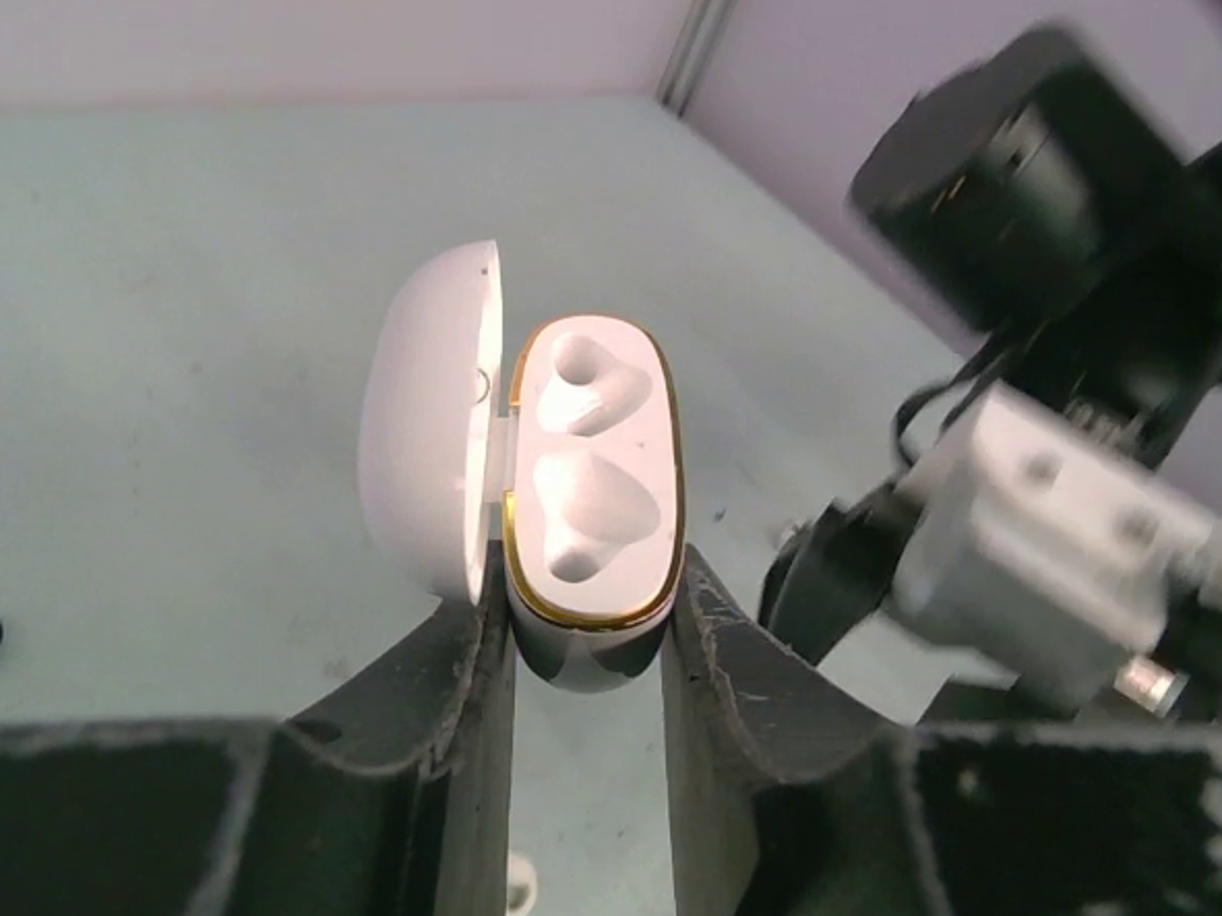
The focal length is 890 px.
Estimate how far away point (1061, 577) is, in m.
0.156
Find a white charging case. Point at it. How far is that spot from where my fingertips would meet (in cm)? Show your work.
Where the fingertips would meet: at (599, 560), depth ~ 14.9 cm
White charging case: at (561, 451), depth ~ 11.8 cm
Ahead = object depth - fingertip depth = 11.8 - 14.9 = -3.1 cm
Right of the fingertips ~ -0.5 cm
Down from the fingertips ~ -1.8 cm
Total distance = sqrt(ahead**2 + right**2 + down**2) = sqrt((-3.1)**2 + (-0.5)**2 + (-1.8)**2) = 3.6 cm
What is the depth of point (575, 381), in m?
0.134
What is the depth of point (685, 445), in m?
0.555
